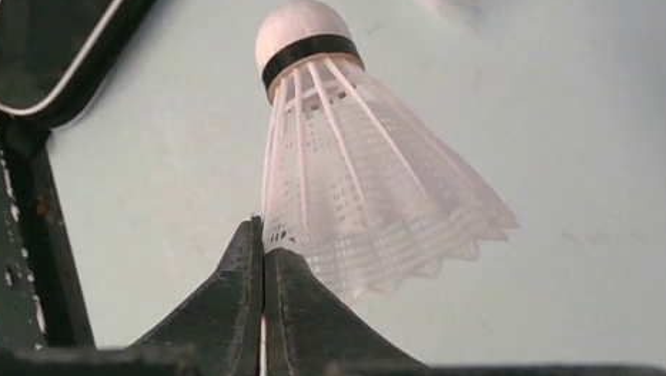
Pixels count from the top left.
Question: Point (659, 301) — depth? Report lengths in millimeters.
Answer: It's roughly 313 millimeters from the lens.

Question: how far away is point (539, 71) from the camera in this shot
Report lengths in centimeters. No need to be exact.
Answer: Its depth is about 34 centimeters.

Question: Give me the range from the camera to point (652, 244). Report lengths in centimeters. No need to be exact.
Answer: Its depth is about 32 centimeters.

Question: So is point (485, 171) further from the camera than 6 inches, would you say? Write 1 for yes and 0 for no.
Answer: 1

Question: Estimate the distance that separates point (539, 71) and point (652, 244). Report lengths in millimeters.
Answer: It comes to 103 millimeters.

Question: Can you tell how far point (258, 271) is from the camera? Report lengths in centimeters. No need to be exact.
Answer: I'd say 11 centimeters.

